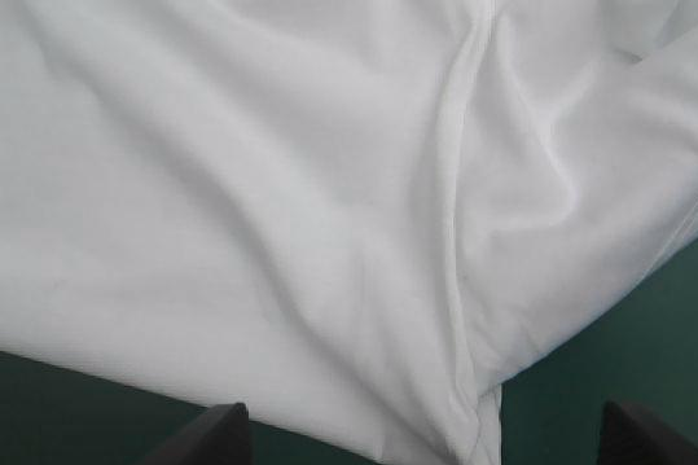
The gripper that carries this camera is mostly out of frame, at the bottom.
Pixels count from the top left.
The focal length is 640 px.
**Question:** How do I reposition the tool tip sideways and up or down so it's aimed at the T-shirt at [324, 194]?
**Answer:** 0.040 m left / 0.011 m up

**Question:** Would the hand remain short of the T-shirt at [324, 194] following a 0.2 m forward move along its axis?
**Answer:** no

